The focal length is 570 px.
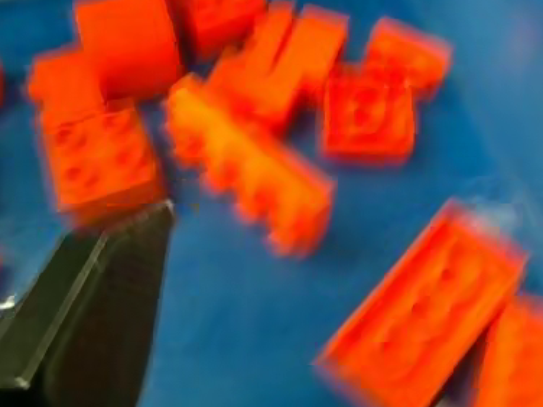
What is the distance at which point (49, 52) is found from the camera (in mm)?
232

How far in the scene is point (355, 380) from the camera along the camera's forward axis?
6.22 inches

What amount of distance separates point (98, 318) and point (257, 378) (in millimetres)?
104

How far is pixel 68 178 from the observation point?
179 mm

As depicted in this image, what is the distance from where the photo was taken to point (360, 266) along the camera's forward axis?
0.18m

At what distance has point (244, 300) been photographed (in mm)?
178

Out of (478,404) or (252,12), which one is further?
(252,12)

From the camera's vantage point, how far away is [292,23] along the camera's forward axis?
0.23 meters

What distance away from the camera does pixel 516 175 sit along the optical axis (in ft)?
0.64

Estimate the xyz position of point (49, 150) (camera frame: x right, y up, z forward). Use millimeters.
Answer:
(-72, 17, 185)

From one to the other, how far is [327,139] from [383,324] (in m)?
0.07

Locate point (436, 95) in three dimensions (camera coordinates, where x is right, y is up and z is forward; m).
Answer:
(0.064, 0.042, 0.218)

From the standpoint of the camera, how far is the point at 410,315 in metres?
0.16

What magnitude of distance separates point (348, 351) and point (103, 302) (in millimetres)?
103

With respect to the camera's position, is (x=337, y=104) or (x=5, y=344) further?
(x=337, y=104)

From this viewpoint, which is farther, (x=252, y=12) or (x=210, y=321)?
(x=252, y=12)

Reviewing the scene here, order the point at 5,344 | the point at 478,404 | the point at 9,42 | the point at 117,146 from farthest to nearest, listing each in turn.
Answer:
the point at 9,42
the point at 117,146
the point at 478,404
the point at 5,344

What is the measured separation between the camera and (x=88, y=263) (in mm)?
73

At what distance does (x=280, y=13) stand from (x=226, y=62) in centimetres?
3.4

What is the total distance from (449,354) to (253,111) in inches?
3.98

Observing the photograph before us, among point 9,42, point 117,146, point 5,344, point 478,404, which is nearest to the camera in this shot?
point 5,344

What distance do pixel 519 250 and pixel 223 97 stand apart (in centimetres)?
11.3

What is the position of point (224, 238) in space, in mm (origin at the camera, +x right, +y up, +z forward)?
(-15, -11, 188)
